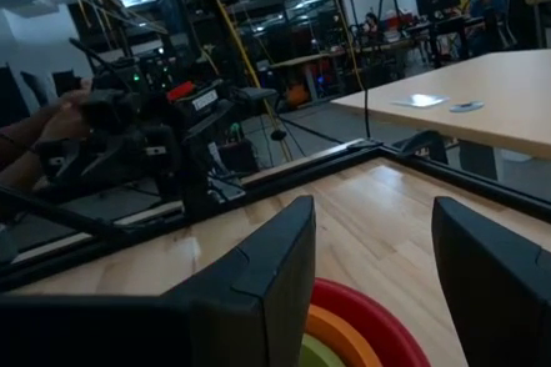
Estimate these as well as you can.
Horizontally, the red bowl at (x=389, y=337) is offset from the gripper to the right.
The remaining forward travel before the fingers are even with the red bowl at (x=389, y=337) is 6.6 centimeters.
